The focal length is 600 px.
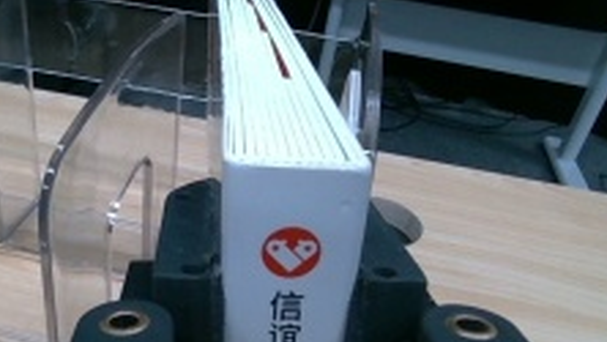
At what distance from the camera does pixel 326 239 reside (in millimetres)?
72

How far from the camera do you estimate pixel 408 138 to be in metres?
1.85

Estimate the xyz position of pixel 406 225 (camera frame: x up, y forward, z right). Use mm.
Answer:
(-33, 367, 60)

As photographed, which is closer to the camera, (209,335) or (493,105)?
(209,335)

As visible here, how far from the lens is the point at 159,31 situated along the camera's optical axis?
0.22m

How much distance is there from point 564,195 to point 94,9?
1.069 ft

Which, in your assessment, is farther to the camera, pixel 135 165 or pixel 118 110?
pixel 135 165

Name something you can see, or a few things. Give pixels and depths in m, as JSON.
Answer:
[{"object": "thin white book", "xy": [291, 225], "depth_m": 0.070}]

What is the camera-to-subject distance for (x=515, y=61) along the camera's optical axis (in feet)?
5.64

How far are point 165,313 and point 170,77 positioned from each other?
195 millimetres

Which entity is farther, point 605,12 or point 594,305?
point 605,12

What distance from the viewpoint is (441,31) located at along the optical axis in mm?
1700

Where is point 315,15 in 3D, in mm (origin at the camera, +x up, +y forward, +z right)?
(432, 1714, 27)

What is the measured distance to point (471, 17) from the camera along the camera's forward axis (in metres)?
1.68

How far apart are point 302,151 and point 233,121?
11 mm

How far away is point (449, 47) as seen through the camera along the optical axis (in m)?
1.72

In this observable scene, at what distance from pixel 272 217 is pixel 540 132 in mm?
2051

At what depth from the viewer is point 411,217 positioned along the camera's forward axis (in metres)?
0.38
